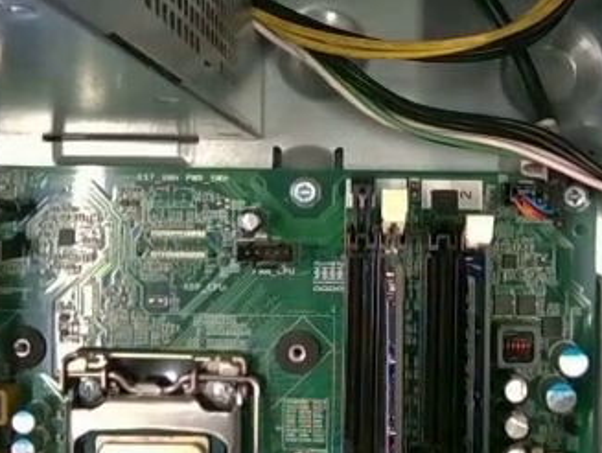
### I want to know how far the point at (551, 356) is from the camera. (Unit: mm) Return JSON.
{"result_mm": 188}

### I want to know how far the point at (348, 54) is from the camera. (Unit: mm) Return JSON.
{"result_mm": 176}

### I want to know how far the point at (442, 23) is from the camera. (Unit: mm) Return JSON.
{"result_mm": 202}

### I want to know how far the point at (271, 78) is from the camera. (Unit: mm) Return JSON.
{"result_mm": 207}

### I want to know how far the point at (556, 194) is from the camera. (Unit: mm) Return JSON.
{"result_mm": 189}

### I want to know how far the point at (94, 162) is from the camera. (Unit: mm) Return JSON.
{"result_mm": 205}

